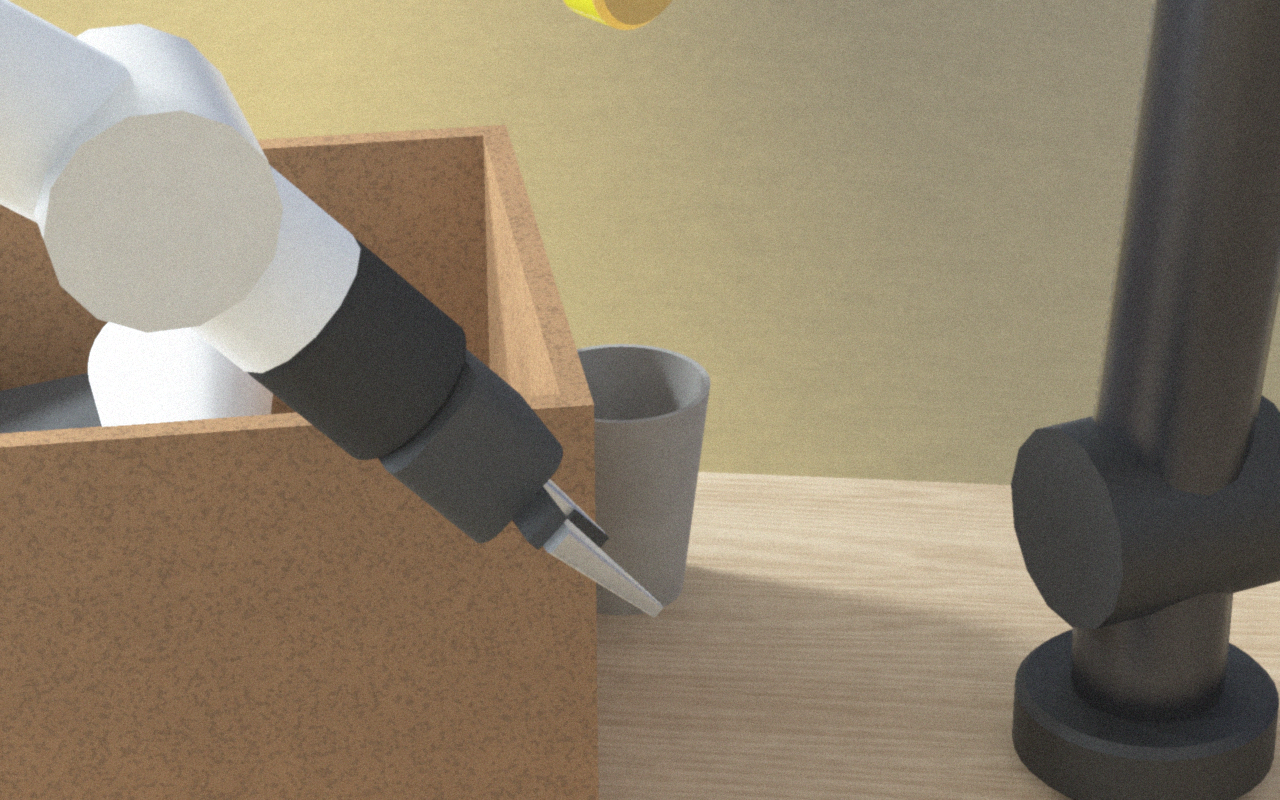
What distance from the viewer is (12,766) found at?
1.325 meters

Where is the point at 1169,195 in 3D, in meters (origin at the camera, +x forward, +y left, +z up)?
(1.310, -0.210, 0.081)

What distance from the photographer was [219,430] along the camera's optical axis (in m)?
1.275

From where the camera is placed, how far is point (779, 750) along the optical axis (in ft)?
4.842

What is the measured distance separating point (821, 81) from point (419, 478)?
3.036m

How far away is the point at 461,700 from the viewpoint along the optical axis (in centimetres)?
134.3

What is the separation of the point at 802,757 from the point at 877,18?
2910 millimetres

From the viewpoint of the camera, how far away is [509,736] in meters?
1.355

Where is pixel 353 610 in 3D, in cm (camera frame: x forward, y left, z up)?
(131.7, 11.4, -8.4)

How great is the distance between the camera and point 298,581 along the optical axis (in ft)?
4.291

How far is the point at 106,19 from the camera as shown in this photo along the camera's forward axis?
4.304 meters

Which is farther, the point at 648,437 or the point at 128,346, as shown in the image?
the point at 648,437

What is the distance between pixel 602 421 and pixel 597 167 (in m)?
2.337

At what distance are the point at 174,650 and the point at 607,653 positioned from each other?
29.4 centimetres

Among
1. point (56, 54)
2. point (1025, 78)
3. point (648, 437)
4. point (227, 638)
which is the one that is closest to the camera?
point (56, 54)

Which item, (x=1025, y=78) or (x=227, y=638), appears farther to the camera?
(x=1025, y=78)

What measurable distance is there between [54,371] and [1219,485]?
554mm

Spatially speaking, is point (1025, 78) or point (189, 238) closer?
point (189, 238)

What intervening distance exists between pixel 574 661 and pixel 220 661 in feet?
0.469

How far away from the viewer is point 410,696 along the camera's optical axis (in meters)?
1.339

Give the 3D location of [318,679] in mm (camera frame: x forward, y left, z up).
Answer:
(1329, 129, -112)

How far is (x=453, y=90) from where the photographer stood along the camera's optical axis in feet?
13.351

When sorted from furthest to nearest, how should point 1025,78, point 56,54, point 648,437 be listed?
point 1025,78 → point 648,437 → point 56,54
